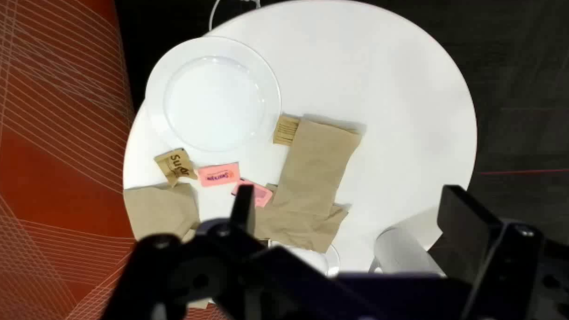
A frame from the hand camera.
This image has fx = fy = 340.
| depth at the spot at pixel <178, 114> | 0.487 m |
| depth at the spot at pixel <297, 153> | 0.542 m |
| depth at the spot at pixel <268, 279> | 0.086 m |
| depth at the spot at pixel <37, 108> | 0.539 m |
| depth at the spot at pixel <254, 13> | 0.445 m |
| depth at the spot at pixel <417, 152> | 0.587 m |
